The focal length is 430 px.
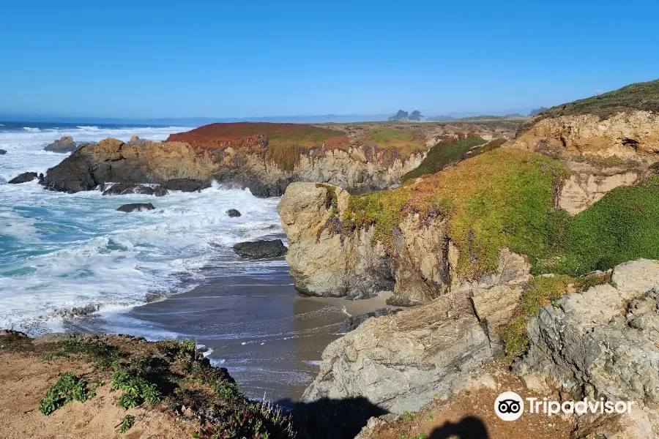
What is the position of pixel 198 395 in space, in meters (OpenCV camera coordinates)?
(-2.53, 3.38, 8.20)

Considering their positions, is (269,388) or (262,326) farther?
(262,326)

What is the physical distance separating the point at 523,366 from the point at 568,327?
124 centimetres

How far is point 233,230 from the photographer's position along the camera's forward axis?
3052 centimetres

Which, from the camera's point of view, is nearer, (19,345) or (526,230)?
(19,345)

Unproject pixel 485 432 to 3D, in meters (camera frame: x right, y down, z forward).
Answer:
(2.78, 3.82, 7.63)

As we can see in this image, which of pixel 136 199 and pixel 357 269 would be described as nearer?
pixel 357 269

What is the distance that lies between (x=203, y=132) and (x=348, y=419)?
2003 inches

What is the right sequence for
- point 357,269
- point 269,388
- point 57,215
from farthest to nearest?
point 57,215
point 357,269
point 269,388

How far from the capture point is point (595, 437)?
6.75 m

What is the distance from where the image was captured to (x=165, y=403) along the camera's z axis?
7.51 meters

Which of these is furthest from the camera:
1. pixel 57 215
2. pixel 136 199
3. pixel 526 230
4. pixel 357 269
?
pixel 136 199

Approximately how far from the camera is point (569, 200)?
1639cm

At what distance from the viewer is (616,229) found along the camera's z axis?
14.5 meters

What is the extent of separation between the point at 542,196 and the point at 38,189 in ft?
154

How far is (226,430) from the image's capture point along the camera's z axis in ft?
22.6

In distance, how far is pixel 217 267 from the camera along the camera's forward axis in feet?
73.2

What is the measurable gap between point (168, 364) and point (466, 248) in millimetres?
10467

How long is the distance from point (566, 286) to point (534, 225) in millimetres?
6637

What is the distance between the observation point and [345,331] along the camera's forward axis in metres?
15.0

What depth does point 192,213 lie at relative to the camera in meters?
34.8

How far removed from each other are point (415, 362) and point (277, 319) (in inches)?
321

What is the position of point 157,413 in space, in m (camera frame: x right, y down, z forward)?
(-2.92, 3.30, 7.23)
